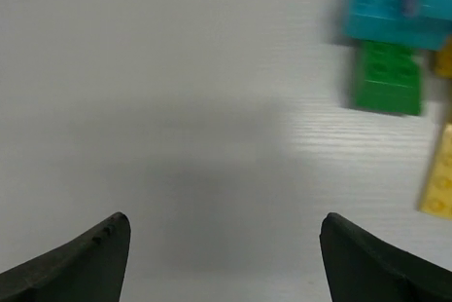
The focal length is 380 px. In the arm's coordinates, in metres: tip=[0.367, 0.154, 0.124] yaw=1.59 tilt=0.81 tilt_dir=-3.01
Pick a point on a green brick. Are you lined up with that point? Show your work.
Green brick: at (387, 76)
Where the gripper would land if it went straight down: (247, 186)
Gap right in the image ≈ 0.088 m
Gap up in the image ≈ 0.070 m
Image right, in the arm's axes = (cos(yaw), sin(yaw)) = (cos(1.59), sin(1.59)) = (-0.019, 1.000)
Image up, in the arm's axes = (-sin(yaw), cos(yaw)) = (-1.000, -0.019)
Move = gap right · image right + gap up · image up = 0.088 · (-0.019, 1.000) + 0.070 · (-1.000, -0.019) = (-0.072, 0.087) m
Target = tip + move = (0.367, 0.154) + (-0.072, 0.087) = (0.295, 0.241) m
Distance to move = √((-0.072)² + 0.087²) = 0.113 m
Lined up (within 0.02 m)? 0.113 ≥ 0.02, so no
